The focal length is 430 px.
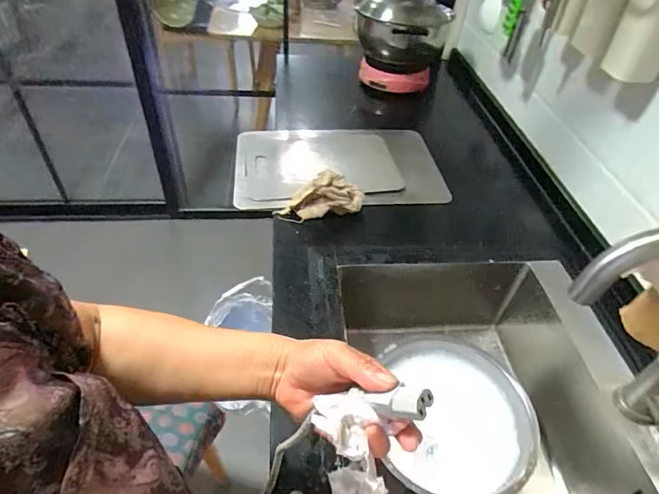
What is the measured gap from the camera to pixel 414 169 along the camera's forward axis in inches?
38.23

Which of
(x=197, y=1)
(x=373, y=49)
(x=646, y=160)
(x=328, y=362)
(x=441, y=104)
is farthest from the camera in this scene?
(x=197, y=1)

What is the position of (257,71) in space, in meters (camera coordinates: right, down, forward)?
(-0.354, -0.859, 2.114)

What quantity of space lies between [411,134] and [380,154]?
0.130m

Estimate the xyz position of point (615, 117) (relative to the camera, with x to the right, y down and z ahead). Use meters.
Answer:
(0.493, -0.224, 0.745)

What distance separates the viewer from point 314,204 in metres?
0.812

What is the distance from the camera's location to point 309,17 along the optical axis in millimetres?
1760

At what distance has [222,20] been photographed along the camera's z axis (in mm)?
1788

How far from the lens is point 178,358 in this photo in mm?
369

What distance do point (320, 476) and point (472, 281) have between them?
44.3 centimetres

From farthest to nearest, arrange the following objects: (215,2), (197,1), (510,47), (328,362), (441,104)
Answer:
(197,1) > (215,2) > (441,104) > (510,47) > (328,362)

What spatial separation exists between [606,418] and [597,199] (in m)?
0.419

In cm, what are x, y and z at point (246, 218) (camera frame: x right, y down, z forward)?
(-35.1, -12.2, 183.4)

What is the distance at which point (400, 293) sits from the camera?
80.4cm

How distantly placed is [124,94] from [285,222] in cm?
205.9

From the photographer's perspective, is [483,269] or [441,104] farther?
[441,104]

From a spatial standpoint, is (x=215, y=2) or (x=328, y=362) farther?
(x=215, y=2)

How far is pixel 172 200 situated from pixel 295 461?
5.116 feet

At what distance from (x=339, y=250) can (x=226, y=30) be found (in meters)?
1.425

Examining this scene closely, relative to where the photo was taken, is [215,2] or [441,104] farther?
[215,2]

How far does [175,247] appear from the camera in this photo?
76.73 inches

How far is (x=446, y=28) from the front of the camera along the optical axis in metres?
1.160

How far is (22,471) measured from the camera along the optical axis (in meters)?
0.195
